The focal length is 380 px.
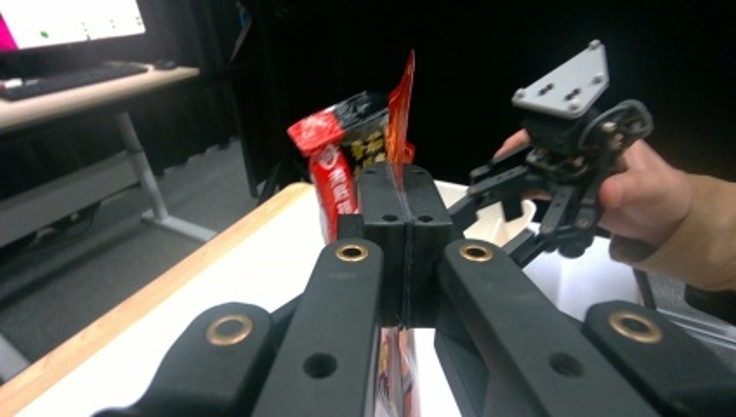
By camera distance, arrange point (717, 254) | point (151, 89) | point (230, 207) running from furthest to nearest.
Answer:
point (230, 207), point (151, 89), point (717, 254)

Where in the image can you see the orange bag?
(401, 113)

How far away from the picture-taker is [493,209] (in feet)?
1.553

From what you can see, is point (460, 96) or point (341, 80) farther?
point (341, 80)

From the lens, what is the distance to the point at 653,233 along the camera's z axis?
0.283 meters

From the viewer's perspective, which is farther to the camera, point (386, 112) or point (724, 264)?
point (386, 112)

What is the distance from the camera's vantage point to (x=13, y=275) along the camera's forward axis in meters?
1.577

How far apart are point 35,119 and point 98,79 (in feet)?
1.345

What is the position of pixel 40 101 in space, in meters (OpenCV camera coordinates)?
(-0.940, -0.308, 1.074)

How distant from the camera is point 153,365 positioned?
39.0cm

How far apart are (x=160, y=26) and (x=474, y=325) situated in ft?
8.084

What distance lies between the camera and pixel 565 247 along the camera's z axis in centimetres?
26.0

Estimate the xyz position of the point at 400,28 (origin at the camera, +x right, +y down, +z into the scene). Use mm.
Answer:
(93, -523, 1091)

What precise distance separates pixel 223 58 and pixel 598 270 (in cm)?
247.8

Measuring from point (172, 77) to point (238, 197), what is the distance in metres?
0.833

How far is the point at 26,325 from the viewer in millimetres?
1337

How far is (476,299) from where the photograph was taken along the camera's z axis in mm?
64

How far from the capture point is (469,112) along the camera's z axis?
1054mm
